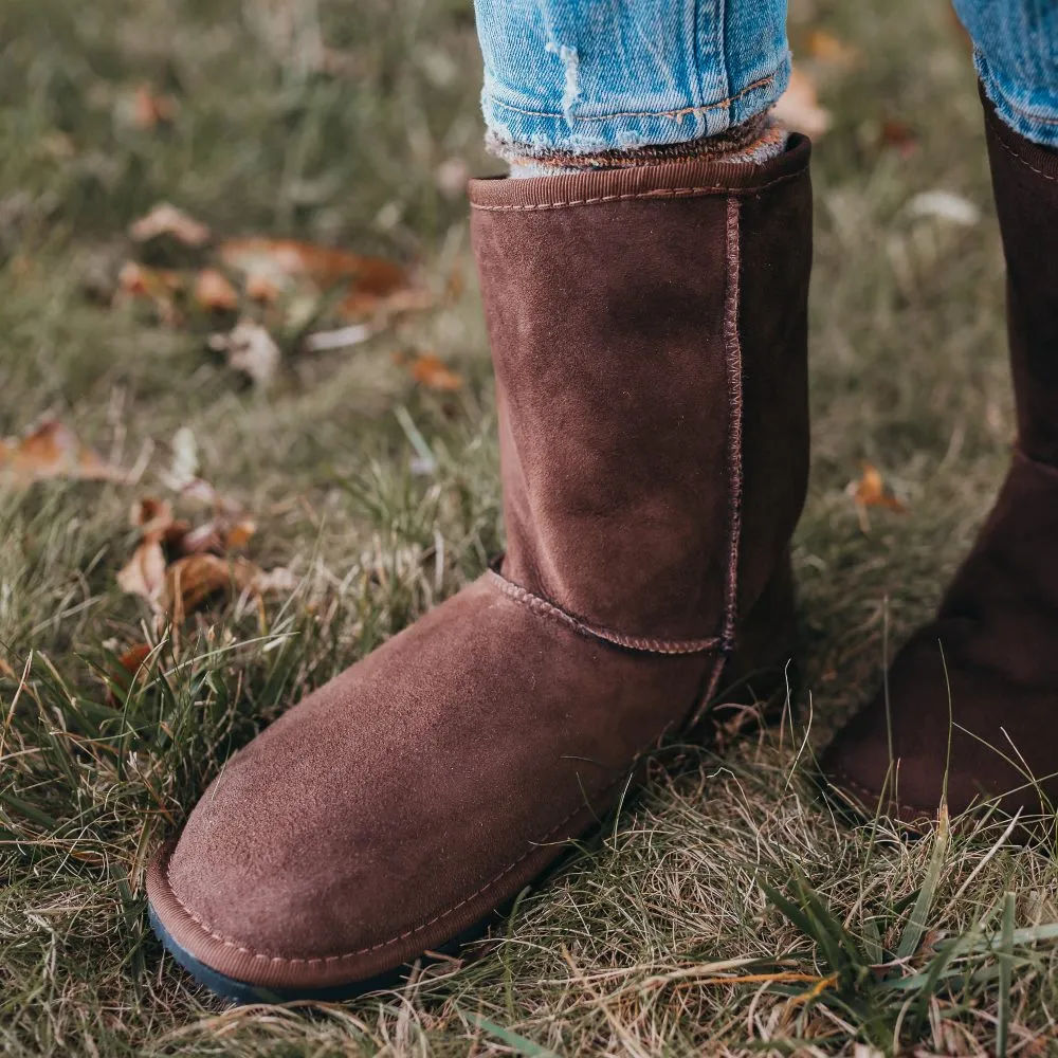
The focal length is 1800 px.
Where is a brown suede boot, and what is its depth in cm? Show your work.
Pixel: (566, 600)
Endpoints: (287, 993), (807, 143)
Span in pixels = √((807 − 287)² + (993 − 143)²) = 996 px
Actual span ≈ 37.0 cm
Depth = focal length × actual span ÷ span in pixels = 1800 × 37.0 ÷ 996 = 66.9 cm
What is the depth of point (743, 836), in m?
0.690
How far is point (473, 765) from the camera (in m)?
0.666
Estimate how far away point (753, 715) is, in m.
0.743
